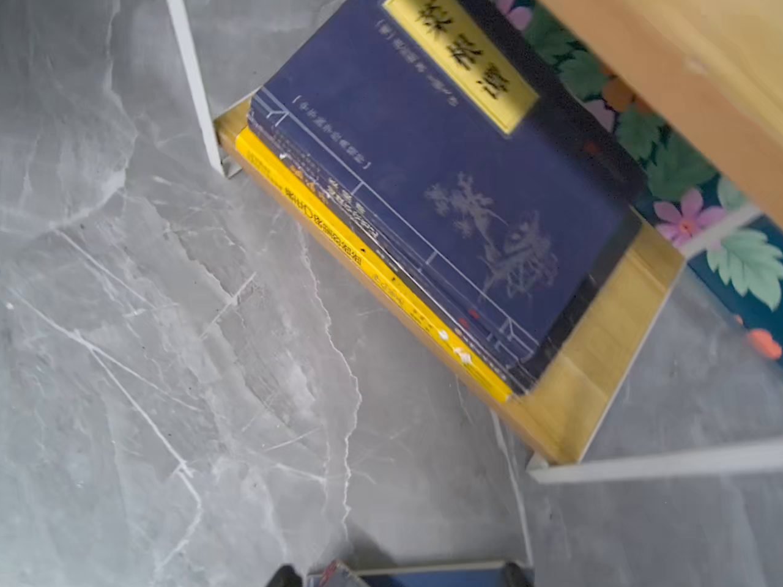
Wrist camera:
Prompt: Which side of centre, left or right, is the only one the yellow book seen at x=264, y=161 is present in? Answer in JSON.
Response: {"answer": "left"}

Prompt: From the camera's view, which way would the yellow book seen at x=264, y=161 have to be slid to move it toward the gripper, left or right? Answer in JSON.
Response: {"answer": "right"}

